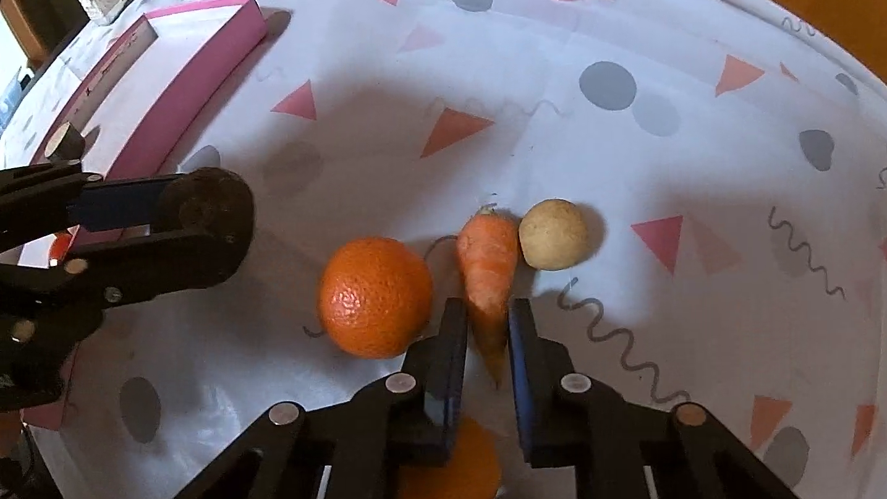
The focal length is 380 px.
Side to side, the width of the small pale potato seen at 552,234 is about 2.5 cm.
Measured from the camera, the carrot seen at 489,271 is 12.4 cm away.
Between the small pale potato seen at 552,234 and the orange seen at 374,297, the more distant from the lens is the small pale potato.
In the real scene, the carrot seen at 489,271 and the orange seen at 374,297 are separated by 4.0 cm, point to point.
